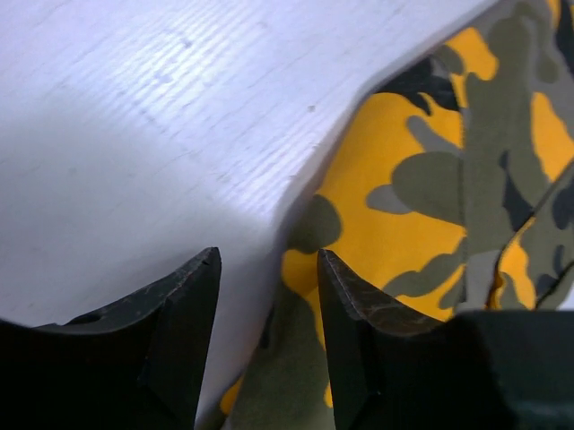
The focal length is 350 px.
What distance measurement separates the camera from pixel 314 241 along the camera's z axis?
157mm

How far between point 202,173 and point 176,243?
0.032 m

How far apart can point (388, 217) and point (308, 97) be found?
6.8 centimetres

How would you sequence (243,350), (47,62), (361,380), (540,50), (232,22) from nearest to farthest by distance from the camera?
(361,380) < (47,62) < (232,22) < (243,350) < (540,50)

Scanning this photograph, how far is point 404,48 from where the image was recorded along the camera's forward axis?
18.6 centimetres

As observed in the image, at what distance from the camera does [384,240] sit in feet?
0.532

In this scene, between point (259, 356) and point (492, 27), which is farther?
point (492, 27)

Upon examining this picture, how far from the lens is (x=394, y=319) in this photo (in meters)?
0.075

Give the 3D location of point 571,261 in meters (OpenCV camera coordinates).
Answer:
(0.252, 0.037, 0.301)

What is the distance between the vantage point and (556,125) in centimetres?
25.0

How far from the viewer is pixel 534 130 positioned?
9.46 inches

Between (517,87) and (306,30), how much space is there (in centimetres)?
14.4

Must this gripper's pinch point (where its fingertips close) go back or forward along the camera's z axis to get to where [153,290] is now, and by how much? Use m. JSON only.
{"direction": "back", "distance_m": 0.053}

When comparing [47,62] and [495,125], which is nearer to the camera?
[47,62]

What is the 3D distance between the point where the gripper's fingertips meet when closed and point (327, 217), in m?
0.033

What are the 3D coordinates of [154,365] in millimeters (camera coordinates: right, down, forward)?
(-27, 32, 75)

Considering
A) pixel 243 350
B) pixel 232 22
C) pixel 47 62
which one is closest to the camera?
pixel 47 62

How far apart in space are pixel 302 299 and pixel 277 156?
0.221 ft

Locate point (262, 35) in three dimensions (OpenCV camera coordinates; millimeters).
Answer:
(-8, -80, 152)

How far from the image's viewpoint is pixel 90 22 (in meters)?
0.124

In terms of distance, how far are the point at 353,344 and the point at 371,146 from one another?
114 millimetres

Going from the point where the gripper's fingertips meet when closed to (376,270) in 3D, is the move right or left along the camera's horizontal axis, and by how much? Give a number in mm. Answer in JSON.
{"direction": "right", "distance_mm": 49}

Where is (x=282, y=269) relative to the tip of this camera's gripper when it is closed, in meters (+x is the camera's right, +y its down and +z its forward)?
(0.006, 0.007, 0.013)

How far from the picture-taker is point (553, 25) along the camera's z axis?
0.739 ft

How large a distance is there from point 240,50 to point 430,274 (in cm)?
13.8

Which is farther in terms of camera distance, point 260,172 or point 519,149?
point 519,149

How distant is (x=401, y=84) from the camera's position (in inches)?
6.85
